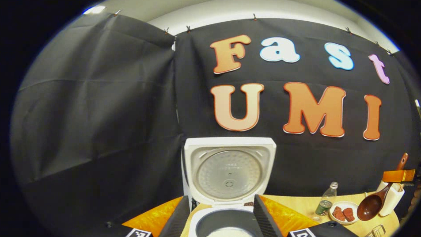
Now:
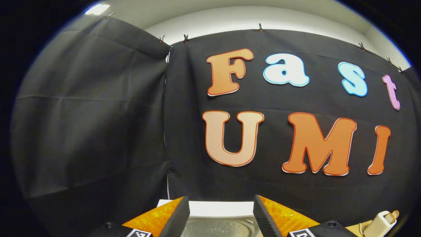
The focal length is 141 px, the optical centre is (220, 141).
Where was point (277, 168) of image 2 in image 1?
[279, 130]
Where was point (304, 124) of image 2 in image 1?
[298, 91]
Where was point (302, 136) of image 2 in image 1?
[297, 101]
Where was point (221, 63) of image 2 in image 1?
[223, 48]
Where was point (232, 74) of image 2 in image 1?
[233, 55]
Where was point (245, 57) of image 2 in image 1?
[243, 41]
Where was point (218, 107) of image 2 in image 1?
[224, 82]
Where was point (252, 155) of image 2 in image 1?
[256, 120]
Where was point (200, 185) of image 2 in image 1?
hidden
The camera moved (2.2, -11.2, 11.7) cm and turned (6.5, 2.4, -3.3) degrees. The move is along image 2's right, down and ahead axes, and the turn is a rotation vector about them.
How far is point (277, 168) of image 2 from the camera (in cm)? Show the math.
Match in image 1: (279, 130)
Lens distortion: too large to triangulate
Estimated depth ≈ 60.8 cm
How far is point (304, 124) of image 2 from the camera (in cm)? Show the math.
Match in image 1: (298, 91)
Lens distortion: too large to triangulate
Estimated depth ≈ 53.3 cm
